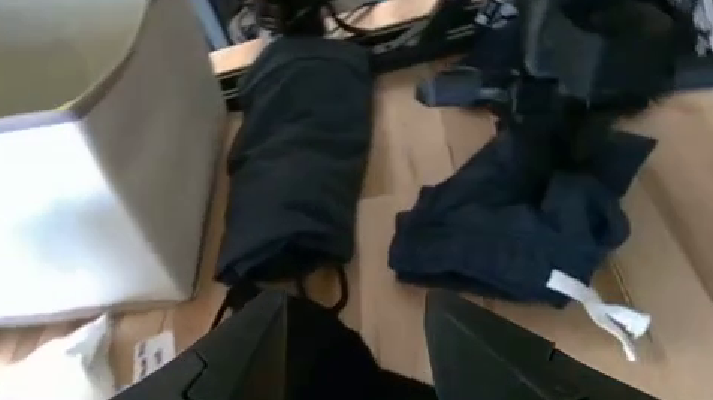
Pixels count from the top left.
Determine if the black garment seen at (304, 139) is positioned left of the end effector.
(A) No (B) Yes
Answer: B
If the end effector travels 90 centimetres straight along where it's pointed, does it stop short of the black garment seen at (304, 139)?
(A) No (B) Yes
Answer: A
